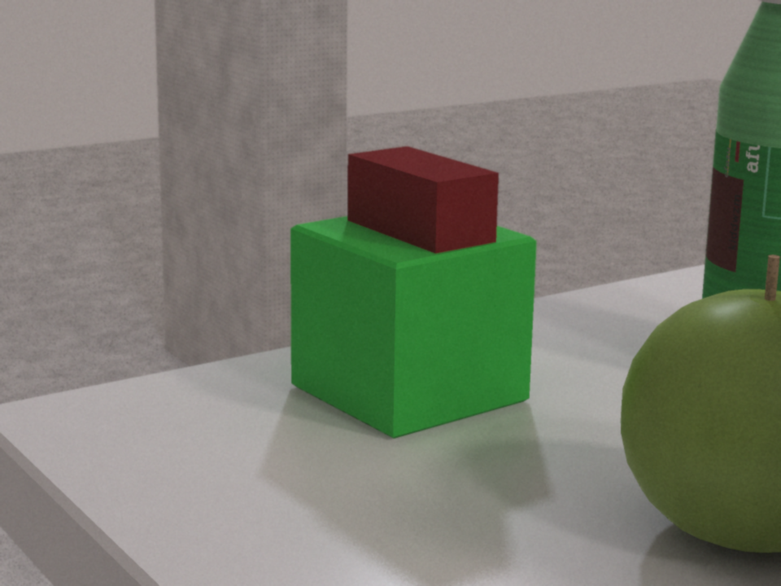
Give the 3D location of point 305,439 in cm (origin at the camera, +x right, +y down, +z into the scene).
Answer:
(-2.3, 4.0, 40.9)

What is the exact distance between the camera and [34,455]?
0.40 meters

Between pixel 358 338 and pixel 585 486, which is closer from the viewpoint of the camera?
pixel 585 486

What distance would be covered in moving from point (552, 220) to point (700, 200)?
0.53 m

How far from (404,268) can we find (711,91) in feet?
20.14

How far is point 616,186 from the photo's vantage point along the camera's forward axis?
4.61 metres

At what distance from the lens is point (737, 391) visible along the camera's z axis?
12.64 inches

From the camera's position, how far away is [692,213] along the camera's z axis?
14.096ft

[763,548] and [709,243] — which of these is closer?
[763,548]

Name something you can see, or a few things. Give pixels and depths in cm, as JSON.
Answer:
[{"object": "block", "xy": [410, 325], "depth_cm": 40.2}]

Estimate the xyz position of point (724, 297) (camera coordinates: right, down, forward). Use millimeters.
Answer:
(77, 1, 345)

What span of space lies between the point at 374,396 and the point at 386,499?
0.148 ft

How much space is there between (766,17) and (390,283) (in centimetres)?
13.4

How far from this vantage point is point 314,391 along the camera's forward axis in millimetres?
437

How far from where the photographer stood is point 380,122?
554.7cm

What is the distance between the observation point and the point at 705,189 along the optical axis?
15.067 feet

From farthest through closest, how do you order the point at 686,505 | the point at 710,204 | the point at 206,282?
the point at 206,282 → the point at 710,204 → the point at 686,505

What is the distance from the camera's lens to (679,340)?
336 mm
